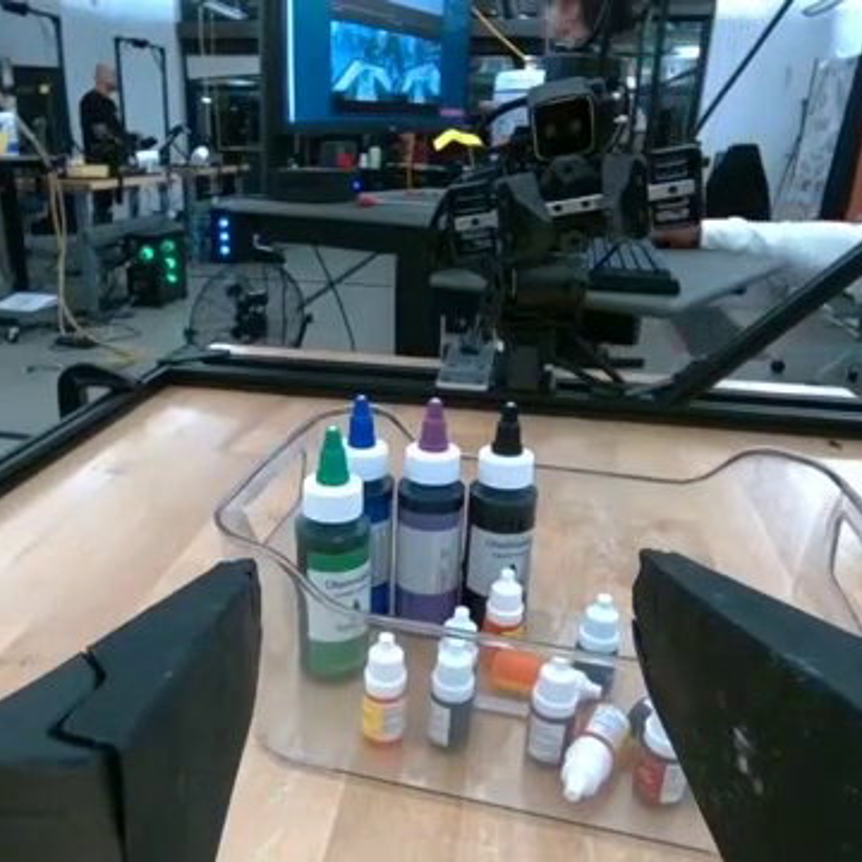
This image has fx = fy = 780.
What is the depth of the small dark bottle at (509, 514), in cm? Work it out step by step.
True size: about 3.2 cm
Edges: (470, 511), (535, 516)
Size in pixels = sqrt((535 - 470)^2 + (516 - 511)^2) = 65 px
Depth = focal length * true size / size in pixels = 780 * 3.2 / 65 = 38.4 cm
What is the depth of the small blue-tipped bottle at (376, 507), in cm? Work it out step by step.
True size: about 10.3 cm
Edges: (359, 398), (391, 595)
Size in pixels = sqrt((391 - 359)^2 + (595 - 398)^2) = 200 px
Depth = focal length * true size / size in pixels = 780 * 10.3 / 200 = 40.2 cm
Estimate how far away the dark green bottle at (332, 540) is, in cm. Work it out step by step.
True size: about 11.1 cm
Edges: (332, 427), (332, 678)
Size in pixels = 678 - 427 = 251 px
Depth = focal length * true size / size in pixels = 780 * 11.1 / 251 = 34.5 cm
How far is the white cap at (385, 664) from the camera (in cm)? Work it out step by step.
True size: about 2.7 cm
Edges: (385, 633), (385, 697)
Size in pixels = 697 - 633 = 64 px
Depth = focal length * true size / size in pixels = 780 * 2.7 / 64 = 32.9 cm
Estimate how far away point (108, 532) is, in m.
0.506
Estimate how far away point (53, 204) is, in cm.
410.2
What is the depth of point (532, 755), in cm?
31.3
